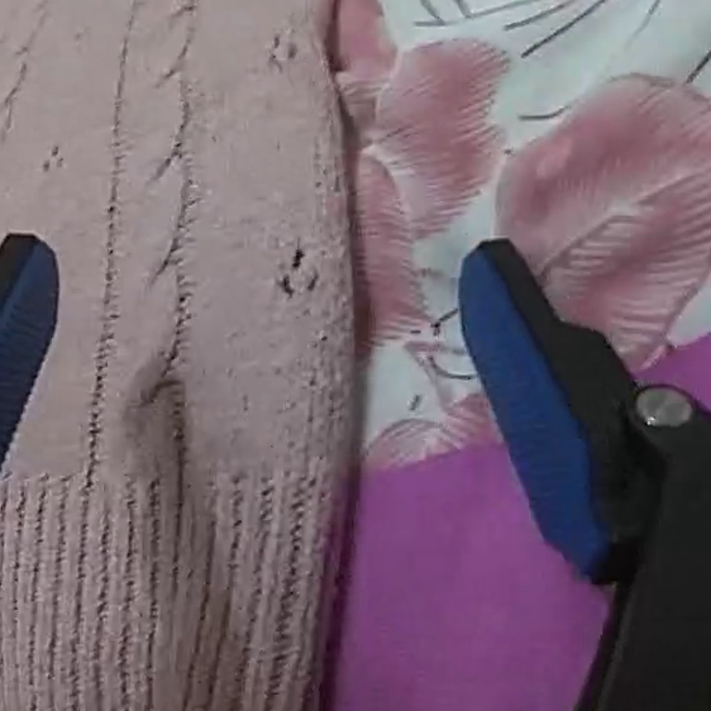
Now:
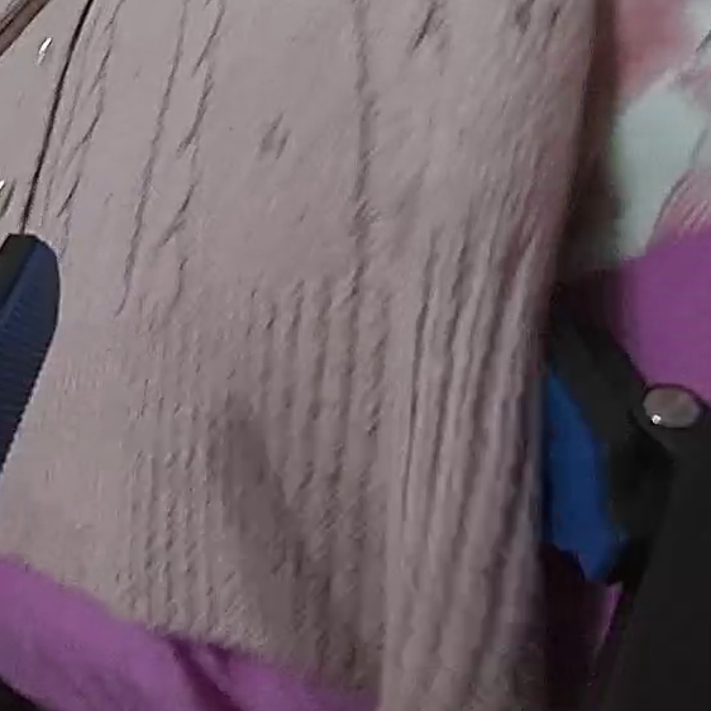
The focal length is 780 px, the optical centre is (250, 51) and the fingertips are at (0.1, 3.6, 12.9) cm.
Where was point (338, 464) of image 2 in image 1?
[76, 634]
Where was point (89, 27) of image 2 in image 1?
out of view
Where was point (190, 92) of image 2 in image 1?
out of view
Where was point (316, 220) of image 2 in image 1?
[59, 420]
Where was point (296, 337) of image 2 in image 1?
[40, 522]
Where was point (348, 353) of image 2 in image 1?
[80, 543]
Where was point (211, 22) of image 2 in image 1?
out of view
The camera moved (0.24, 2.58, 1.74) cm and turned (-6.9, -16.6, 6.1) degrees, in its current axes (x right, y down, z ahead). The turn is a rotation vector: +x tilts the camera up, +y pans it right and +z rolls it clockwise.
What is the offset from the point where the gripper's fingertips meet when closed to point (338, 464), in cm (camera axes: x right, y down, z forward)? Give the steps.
Match in image 1: (76, 634)
Lens distortion: too large to triangulate
Depth by eye ≈ 10.3 cm
Right of the camera ≈ 1.3 cm
Down from the camera ≈ 6.1 cm
From the fingertips = (right, down, depth) − fingertips = (1.3, 6.1, 10.3) − (0.1, 3.6, 12.9) = (1.2, 2.5, -2.6) cm
Between the fingers? maybe
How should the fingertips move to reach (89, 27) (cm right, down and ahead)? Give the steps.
Match in image 1: out of view, so can't triangulate
Depth by eye ≈ 29.3 cm
Right of the camera = (x − centre x) × depth / focal length = (89 − 250) × 29.3 / 780 = -6.0 cm
Down from the camera = (y − centre y) × depth / focal length = (27 − 51) × 29.3 / 780 = -0.9 cm
From the fingertips = (right, down, depth) − fingertips = (-6.0, -0.9, 29.3) − (0.1, 3.6, 12.9) = (-6.1, -4.5, 16.4) cm
Between the fingers? no
